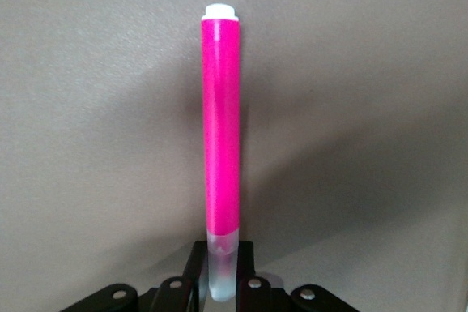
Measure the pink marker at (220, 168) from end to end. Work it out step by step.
True size ≈ 13.5 cm
Edge pixels: (220, 4), (220, 301)
Size in pixels = 301 - 4 = 297 px
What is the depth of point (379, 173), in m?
0.157
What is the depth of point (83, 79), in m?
0.135
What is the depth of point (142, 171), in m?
0.147
